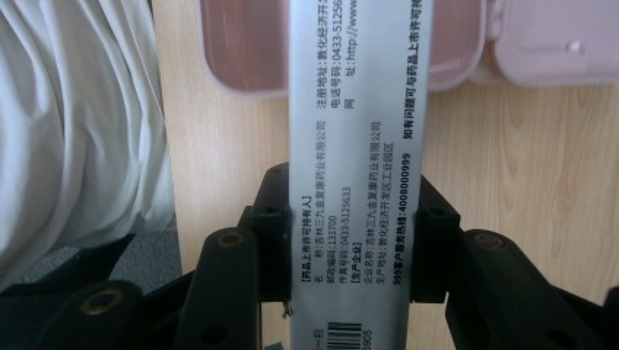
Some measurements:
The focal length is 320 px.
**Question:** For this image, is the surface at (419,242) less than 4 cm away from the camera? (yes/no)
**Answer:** no

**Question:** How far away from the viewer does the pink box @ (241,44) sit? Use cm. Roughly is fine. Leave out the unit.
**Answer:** 26

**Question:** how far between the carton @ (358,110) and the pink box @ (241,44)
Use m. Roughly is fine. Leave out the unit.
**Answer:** 0.22

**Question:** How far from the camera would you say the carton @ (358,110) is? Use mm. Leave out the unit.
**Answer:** 71

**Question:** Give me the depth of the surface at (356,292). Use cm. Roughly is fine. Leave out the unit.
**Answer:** 8

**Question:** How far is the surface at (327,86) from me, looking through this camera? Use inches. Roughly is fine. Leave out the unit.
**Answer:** 3

